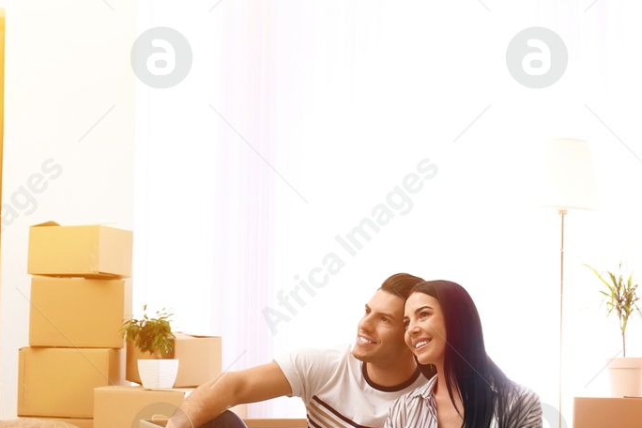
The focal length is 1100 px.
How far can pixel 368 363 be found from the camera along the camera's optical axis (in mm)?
2468

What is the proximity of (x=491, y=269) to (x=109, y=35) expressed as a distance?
83.1 inches

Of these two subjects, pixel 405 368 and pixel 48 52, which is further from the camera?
pixel 48 52

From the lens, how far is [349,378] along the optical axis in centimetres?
246

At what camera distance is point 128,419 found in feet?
14.5

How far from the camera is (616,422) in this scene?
14.4 ft

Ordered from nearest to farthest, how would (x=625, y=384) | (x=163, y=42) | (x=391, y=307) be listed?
(x=391, y=307) → (x=625, y=384) → (x=163, y=42)

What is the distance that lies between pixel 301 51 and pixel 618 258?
1753 mm

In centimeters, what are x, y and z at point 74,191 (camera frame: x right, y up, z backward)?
(-116, 10, -521)

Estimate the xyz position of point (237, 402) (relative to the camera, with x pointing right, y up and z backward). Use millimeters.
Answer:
(-178, -406, -2358)

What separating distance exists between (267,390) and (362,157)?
2842 millimetres

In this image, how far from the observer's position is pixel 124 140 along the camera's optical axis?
5199mm

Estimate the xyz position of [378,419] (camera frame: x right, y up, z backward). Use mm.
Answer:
(129, -455, -2420)

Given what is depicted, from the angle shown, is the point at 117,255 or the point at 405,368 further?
the point at 117,255

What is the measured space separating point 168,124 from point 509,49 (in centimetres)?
164

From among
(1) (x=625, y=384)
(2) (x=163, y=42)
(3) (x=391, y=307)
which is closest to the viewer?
(3) (x=391, y=307)

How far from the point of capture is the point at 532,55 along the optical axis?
512 centimetres

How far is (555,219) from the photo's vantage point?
498cm

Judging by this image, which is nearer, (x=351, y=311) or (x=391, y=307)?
(x=391, y=307)

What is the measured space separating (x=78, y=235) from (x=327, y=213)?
114 centimetres

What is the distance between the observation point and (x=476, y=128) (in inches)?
201

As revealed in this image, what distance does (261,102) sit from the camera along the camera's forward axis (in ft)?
17.0

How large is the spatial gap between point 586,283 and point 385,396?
2.72 meters
